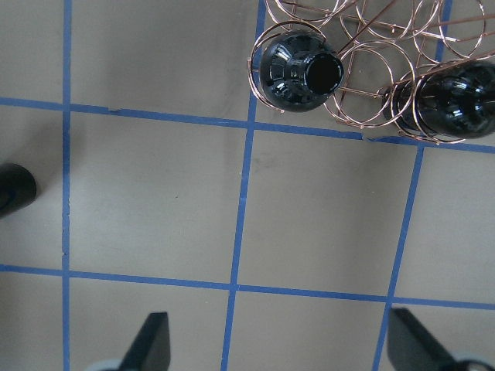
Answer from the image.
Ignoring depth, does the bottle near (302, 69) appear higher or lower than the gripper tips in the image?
higher
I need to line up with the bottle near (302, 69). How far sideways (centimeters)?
2.2cm to the right
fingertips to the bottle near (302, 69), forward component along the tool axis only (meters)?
0.087m
